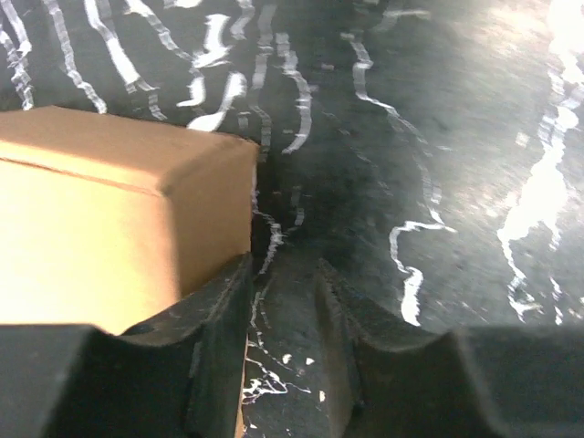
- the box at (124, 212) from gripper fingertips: 2.6 inches.
